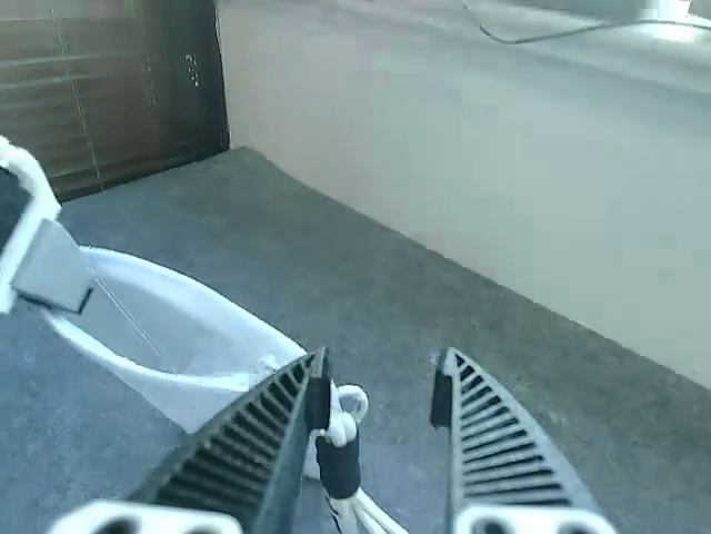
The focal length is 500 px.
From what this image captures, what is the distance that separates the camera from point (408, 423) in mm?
393

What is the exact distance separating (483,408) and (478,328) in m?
0.391

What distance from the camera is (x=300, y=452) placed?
0.106 m

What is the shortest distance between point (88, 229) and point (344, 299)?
0.309 meters

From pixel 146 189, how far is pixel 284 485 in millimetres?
635

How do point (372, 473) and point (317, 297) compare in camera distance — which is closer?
point (372, 473)

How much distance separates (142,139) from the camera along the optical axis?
0.710m

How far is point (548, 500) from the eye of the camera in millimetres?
81

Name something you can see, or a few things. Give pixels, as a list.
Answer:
- white zip cord (339,427)

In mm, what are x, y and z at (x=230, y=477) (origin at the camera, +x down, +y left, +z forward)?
(36, 23, 85)

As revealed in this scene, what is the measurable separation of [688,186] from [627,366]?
0.171 m

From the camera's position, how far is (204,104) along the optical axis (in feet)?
2.433

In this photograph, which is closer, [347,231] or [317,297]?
[317,297]

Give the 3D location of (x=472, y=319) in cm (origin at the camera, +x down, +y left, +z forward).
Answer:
(5.2, -10.2, 49.3)

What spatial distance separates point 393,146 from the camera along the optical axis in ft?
1.821

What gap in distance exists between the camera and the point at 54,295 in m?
0.182

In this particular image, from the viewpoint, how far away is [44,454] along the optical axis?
350mm

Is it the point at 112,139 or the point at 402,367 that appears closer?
the point at 402,367
